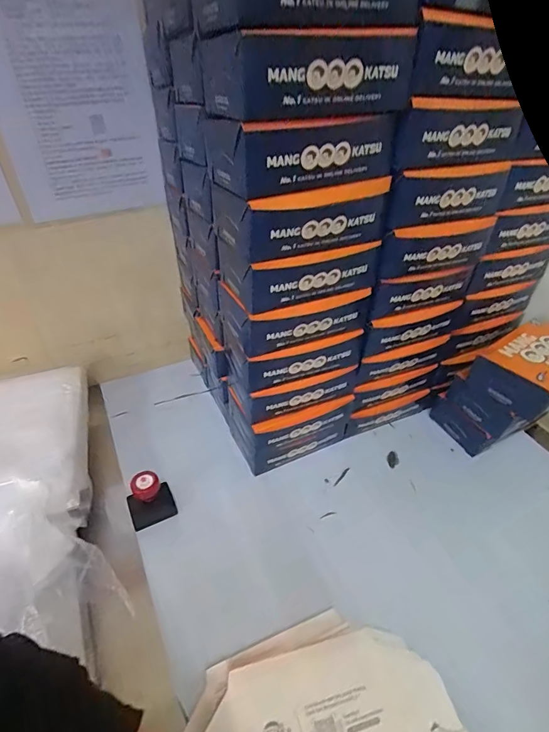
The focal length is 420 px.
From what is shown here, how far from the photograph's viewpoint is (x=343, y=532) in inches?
25.32

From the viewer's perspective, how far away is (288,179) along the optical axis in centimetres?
40.9

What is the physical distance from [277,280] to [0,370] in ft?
1.930

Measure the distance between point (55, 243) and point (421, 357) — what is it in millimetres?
631

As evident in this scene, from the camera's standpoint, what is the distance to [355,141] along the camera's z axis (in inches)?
16.30

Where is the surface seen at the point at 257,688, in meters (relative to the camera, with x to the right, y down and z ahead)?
(-0.018, 0.343, 0.443)

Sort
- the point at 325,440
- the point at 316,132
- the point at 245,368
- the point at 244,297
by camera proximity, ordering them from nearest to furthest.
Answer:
the point at 316,132 < the point at 244,297 < the point at 245,368 < the point at 325,440

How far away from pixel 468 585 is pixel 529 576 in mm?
89

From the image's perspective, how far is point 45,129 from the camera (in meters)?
0.608

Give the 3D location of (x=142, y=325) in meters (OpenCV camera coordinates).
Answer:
(-0.269, -0.082, 0.848)

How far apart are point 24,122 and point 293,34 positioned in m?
0.473

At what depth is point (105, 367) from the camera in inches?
33.32

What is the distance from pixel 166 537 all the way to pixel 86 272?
477 millimetres

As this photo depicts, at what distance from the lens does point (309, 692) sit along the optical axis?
1.465ft

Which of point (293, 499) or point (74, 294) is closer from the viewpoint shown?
point (293, 499)

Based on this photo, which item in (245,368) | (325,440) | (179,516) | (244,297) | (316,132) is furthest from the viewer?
(325,440)

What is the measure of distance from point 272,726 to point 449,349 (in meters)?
0.572

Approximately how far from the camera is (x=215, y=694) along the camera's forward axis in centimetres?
45.5

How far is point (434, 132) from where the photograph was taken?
44.2 cm

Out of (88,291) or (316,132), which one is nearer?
(316,132)

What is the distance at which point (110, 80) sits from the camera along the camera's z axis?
0.616 m

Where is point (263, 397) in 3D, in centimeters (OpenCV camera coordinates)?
(-1.5, 4.4, 58.3)
